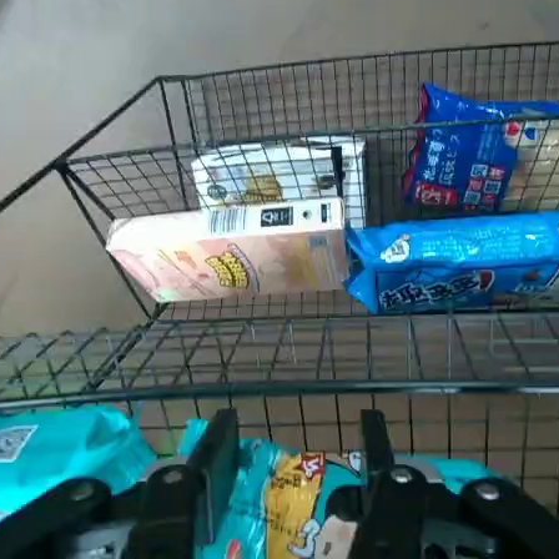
What translation, sideways and vertical only, points the jaws at the chips bag at (290, 504)? (in inches) Number only. Positive means left and down.
(0.1, 0.8)

